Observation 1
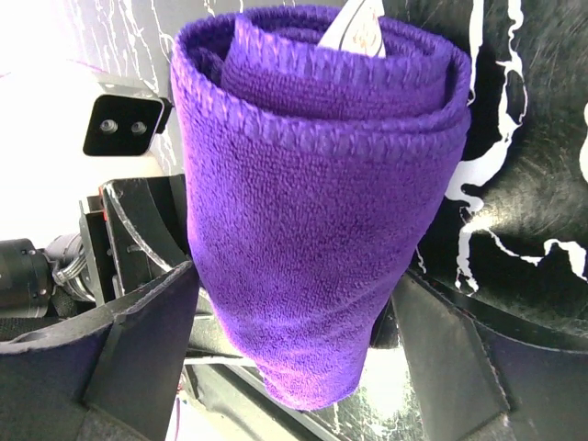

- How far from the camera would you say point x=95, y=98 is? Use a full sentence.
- From the look of it, point x=95, y=98 is 18.6 centimetres from the camera.
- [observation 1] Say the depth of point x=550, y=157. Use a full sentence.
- In camera coordinates, point x=550, y=157 has a depth of 10.0 centimetres.
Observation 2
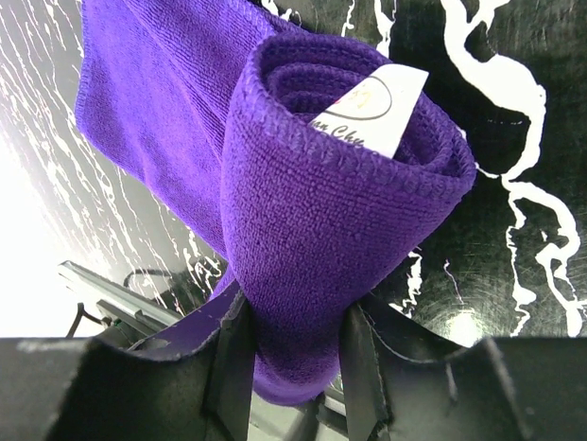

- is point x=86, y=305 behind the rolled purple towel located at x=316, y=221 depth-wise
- yes
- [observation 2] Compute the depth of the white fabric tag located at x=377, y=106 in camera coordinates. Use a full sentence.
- The estimated depth of the white fabric tag located at x=377, y=106 from the camera is 9.3 centimetres.
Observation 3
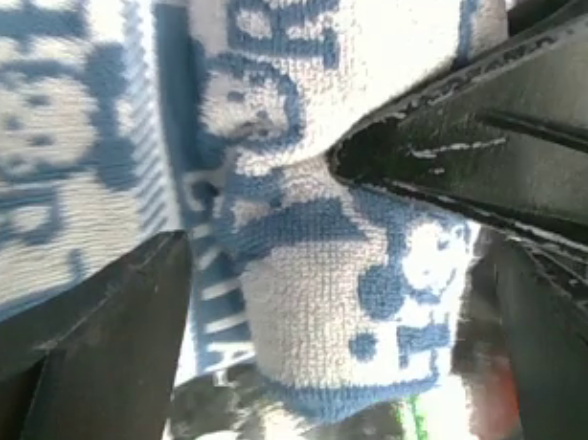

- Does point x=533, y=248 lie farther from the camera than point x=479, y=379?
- no
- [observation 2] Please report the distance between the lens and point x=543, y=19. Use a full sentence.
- The camera is separated from point x=543, y=19 by 9.0 centimetres.
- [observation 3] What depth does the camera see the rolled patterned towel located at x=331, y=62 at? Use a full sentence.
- The depth at the rolled patterned towel located at x=331, y=62 is 15.3 centimetres.
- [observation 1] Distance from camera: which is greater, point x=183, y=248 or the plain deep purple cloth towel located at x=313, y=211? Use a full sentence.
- Comparing the plain deep purple cloth towel located at x=313, y=211 and point x=183, y=248, the more distant object is point x=183, y=248.
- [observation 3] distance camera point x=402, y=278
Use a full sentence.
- Point x=402, y=278 has a depth from the camera of 16.8 centimetres.
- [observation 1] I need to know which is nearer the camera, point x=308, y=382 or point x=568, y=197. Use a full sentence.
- Out of point x=308, y=382 and point x=568, y=197, closest to the camera is point x=568, y=197.
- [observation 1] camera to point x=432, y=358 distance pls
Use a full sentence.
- Point x=432, y=358 lies at roughly 10.4 centimetres from the camera.
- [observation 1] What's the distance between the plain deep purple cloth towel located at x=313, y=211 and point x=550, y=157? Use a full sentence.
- distance from the plain deep purple cloth towel located at x=313, y=211 to point x=550, y=157 is roughly 7.3 centimetres
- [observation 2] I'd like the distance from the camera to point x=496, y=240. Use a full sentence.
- The depth of point x=496, y=240 is 12.2 centimetres.
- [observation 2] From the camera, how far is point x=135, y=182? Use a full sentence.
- From the look of it, point x=135, y=182 is 29.0 centimetres from the camera.
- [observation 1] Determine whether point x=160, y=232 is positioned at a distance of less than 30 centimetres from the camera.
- yes
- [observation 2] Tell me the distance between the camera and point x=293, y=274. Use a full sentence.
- From the look of it, point x=293, y=274 is 9.4 centimetres from the camera.
